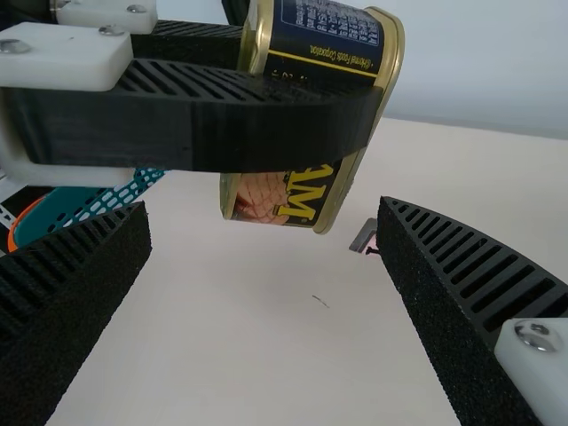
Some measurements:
Could you tell me how far apart the point at x=28, y=116 and the can at x=330, y=40 really are in cm?
9.1

What distance is there between the point at x=311, y=253 and the point at x=33, y=155 in cm?
32.0

What distance separates the point at x=175, y=16 from the point at x=267, y=378 in cm?
67.0

